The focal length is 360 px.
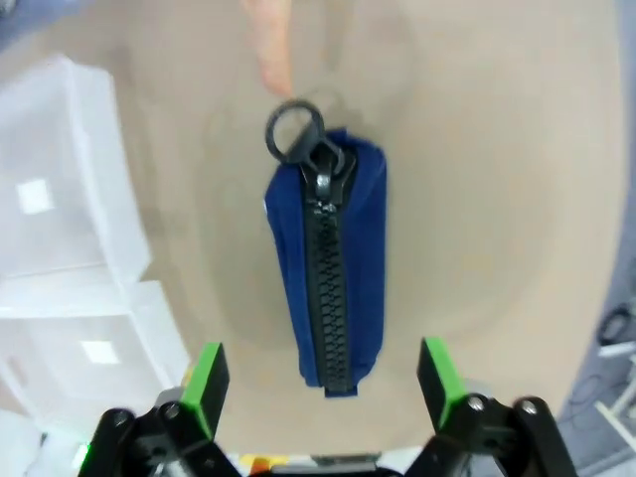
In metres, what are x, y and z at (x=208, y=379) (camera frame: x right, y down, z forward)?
(-0.038, 0.044, 0.110)

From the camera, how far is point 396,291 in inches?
13.12

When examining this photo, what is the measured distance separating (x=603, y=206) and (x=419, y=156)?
21.3cm

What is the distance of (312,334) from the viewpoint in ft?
0.79

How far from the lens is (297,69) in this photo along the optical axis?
259mm

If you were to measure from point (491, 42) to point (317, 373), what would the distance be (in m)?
0.30

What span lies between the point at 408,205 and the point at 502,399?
0.30m

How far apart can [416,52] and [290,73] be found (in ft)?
0.33

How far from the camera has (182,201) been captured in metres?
0.30

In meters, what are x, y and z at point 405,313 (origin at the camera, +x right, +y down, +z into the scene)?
(0.082, 0.066, 0.343)

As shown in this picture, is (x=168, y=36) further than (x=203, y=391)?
Yes

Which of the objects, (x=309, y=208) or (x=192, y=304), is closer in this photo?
(x=309, y=208)

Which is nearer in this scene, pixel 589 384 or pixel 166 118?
pixel 166 118

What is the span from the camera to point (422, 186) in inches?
11.55

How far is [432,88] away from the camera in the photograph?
262 millimetres

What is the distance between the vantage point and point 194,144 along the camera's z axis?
28.4cm

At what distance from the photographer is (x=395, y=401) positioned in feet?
1.29

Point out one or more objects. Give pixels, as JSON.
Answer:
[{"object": "zip ring", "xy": [294, 128]}]
